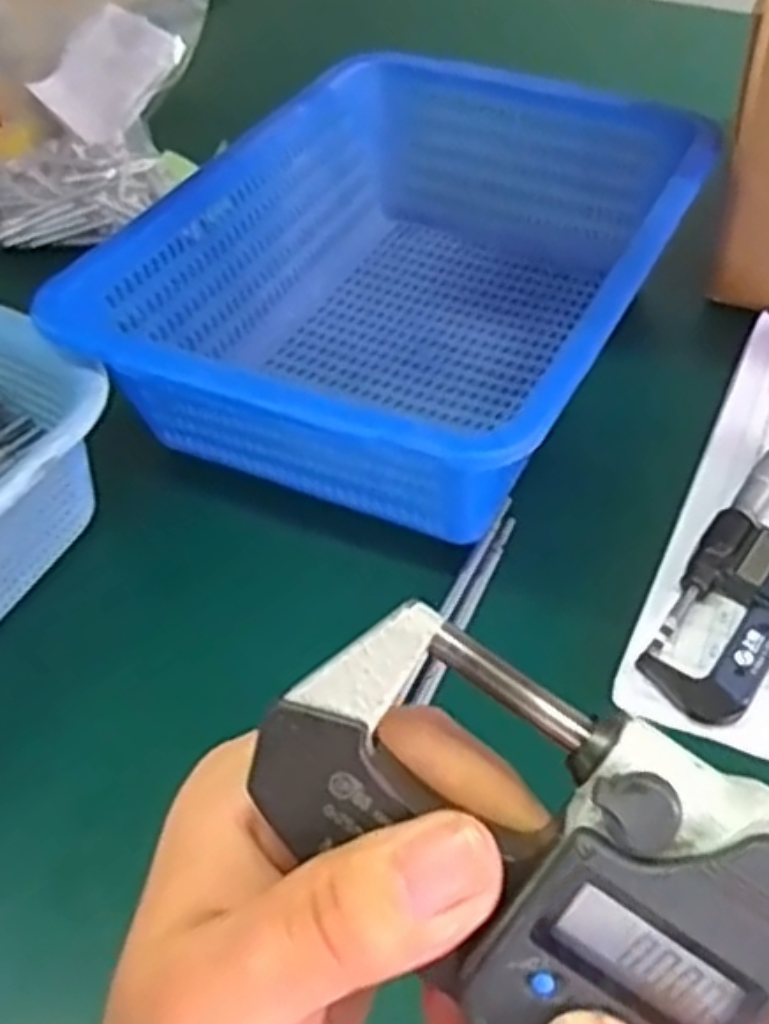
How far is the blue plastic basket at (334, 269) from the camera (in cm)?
63.8
